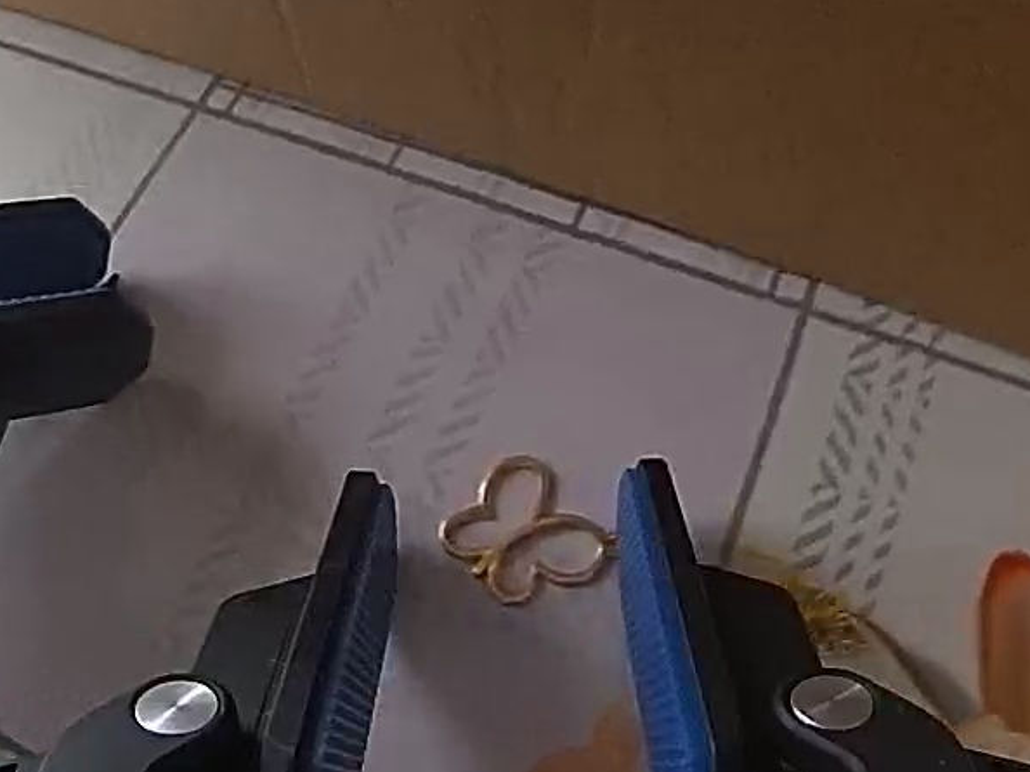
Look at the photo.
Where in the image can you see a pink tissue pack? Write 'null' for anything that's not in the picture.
null
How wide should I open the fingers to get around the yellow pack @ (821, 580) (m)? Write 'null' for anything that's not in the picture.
null
How wide does the hand have to open to take the gold open-outline butterfly pendant @ (528, 538) (m)? Write 'null' for anything that's not in the picture.
0.02 meters wide.
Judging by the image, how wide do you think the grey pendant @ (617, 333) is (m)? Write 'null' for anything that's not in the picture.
null
